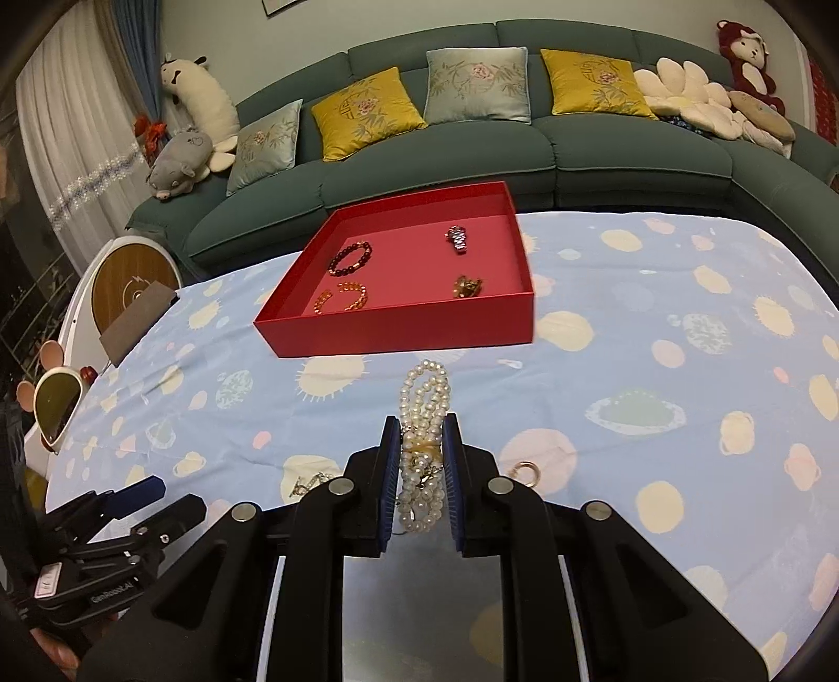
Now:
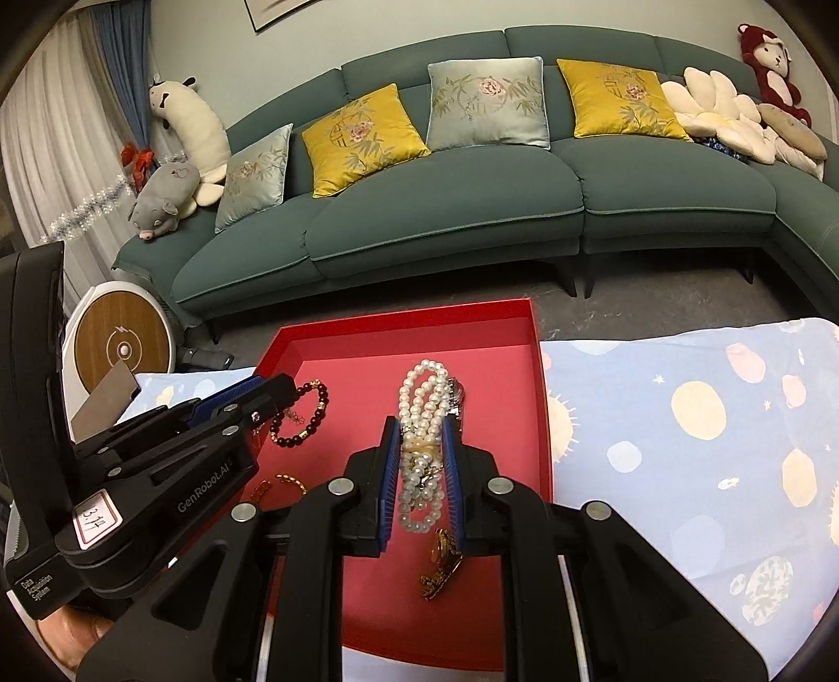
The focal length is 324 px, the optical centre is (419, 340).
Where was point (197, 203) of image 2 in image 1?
[210, 169]
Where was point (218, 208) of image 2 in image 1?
[230, 173]
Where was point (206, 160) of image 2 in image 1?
[216, 132]
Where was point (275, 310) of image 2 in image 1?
hidden
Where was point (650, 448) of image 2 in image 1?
[586, 252]
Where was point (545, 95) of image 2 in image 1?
[528, 79]
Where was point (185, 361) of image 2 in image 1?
hidden
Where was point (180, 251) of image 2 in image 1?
[195, 210]
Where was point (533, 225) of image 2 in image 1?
[513, 178]
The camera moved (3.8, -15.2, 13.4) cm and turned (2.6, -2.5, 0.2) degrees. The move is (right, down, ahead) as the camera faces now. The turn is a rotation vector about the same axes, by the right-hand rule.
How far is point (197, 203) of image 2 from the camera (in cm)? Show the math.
Same point in image 1: (210, 169)
Lens distortion: too large to triangulate
Estimated depth ≈ 110.5 cm
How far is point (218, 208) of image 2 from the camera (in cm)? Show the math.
Same point in image 1: (230, 173)
Lens distortion: too large to triangulate
Estimated depth ≈ 115.3 cm
